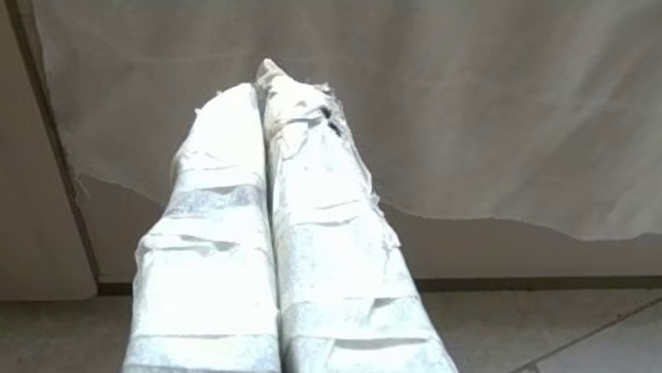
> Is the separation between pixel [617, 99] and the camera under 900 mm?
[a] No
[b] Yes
b
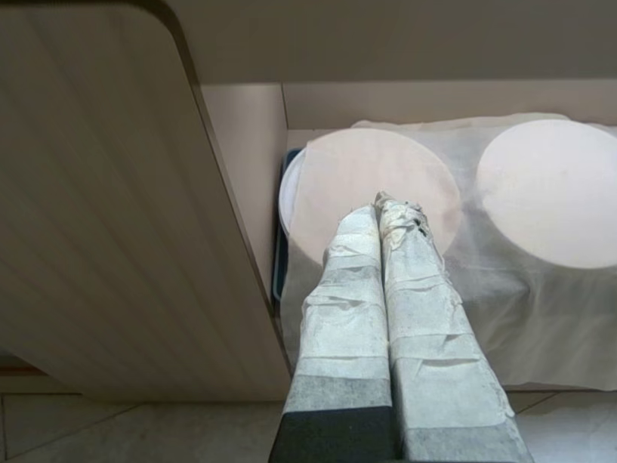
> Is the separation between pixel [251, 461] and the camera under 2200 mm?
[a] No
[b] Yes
b
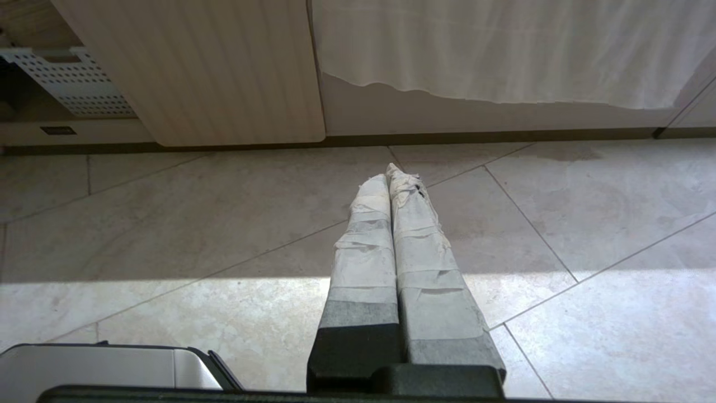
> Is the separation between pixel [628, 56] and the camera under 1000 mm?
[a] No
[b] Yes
b
